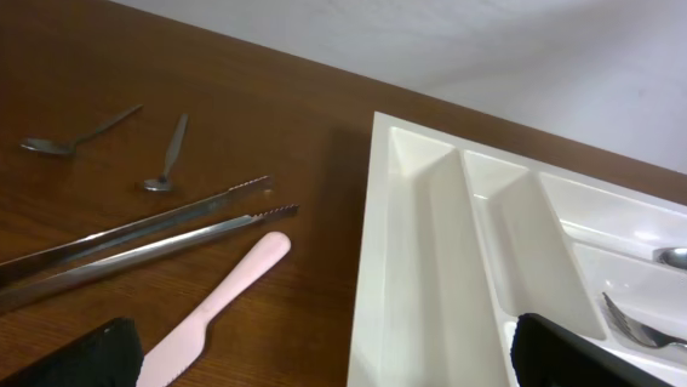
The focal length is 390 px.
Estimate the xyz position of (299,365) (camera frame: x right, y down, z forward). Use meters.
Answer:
(-0.027, 0.106, 0.240)

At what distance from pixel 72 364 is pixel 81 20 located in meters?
0.573

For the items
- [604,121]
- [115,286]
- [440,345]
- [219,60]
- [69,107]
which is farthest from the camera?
[604,121]

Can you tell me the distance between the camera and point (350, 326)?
0.270 meters

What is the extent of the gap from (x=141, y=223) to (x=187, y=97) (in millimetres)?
196

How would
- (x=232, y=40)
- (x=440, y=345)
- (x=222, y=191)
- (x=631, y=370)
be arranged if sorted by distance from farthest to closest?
(x=232, y=40)
(x=222, y=191)
(x=440, y=345)
(x=631, y=370)

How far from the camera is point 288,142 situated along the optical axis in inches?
16.28

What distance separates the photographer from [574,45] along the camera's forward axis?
0.546m

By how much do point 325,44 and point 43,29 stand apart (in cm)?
35.3

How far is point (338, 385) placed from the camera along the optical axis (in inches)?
9.36

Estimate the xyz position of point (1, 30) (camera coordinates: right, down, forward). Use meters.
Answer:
(-0.382, -0.182, 0.424)

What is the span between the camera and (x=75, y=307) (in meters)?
0.226

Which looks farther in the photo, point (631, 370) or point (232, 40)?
point (232, 40)

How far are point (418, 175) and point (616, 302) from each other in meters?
0.213

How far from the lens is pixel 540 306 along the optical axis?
31.8cm

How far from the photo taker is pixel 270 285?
0.277 m

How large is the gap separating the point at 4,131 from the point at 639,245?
0.636m

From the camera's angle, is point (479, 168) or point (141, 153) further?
point (479, 168)

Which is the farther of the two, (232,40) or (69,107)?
(232,40)

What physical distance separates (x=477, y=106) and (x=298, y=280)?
1.476ft

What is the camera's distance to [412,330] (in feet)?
0.929

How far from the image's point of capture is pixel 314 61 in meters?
0.588

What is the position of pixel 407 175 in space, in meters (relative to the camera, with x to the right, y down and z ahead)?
(0.067, -0.019, 0.419)
